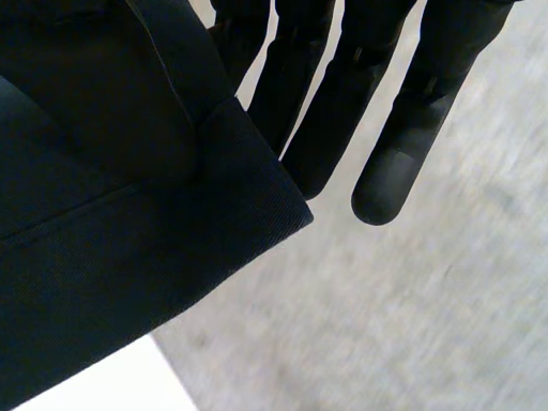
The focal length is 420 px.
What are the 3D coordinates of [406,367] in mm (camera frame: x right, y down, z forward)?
(187, 231, 607)

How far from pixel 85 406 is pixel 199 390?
0.23 metres

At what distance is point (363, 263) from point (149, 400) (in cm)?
36.8

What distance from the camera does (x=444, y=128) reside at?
2.041 feet

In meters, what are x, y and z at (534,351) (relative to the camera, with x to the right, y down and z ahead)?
(0.343, 0.193, 0.572)

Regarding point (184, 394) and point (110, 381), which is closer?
point (110, 381)

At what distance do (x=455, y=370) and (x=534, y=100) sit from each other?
0.39 metres

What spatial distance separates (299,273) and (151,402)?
287mm

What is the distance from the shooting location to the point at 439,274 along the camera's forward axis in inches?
23.89

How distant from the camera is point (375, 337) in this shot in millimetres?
620

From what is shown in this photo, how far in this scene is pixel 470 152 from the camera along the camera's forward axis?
2.003ft

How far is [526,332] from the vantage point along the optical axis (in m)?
0.58

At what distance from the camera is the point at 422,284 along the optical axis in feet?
2.00

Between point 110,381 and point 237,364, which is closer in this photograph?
point 110,381

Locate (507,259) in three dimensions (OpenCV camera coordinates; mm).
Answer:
(317, 74, 588)

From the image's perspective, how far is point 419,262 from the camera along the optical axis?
0.61m

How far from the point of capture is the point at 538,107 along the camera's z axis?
1.951 feet

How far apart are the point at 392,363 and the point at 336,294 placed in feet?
0.40

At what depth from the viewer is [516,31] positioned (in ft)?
1.99

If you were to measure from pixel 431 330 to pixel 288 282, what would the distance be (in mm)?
214
